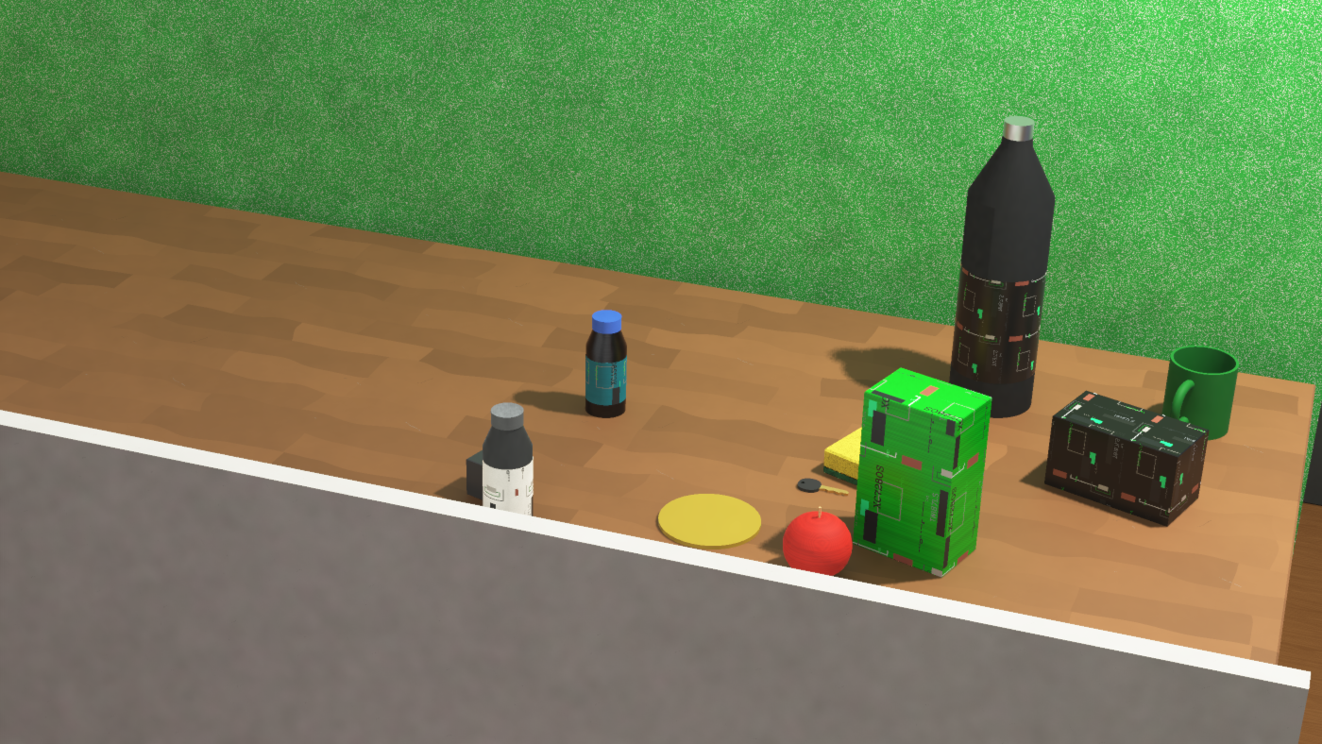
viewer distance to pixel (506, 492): 1.9 m
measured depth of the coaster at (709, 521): 2.0 m
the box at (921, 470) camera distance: 1.8 m
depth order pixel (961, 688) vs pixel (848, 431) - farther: pixel (848, 431)
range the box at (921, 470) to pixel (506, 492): 0.4 m
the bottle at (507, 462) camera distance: 1.9 m
